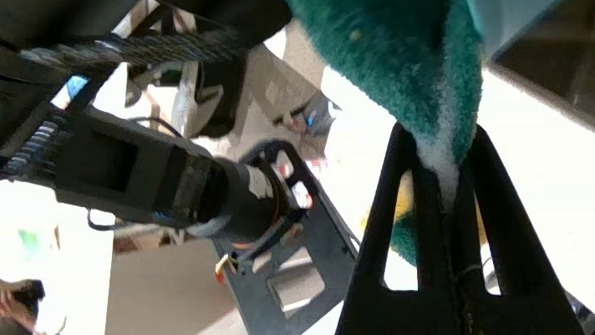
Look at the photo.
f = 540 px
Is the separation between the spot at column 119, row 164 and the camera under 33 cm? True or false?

false

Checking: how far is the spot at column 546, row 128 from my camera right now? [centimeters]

32.5 cm

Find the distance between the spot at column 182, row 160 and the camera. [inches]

19.4 in

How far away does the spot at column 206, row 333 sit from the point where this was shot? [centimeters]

182.1 cm

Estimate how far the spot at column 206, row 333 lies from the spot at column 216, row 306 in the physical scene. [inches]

4.7 in

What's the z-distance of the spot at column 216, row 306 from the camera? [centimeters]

192.1 cm

